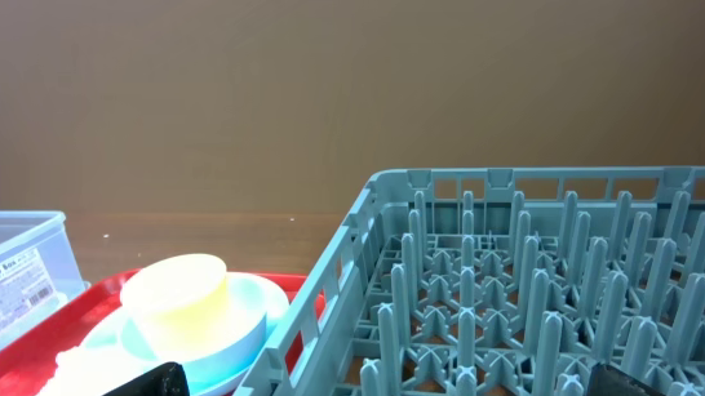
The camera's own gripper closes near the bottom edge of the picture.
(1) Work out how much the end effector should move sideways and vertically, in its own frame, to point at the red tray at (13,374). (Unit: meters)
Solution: 0.340 to the left; 0.203 down
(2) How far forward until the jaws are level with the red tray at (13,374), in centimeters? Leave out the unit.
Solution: 21.3
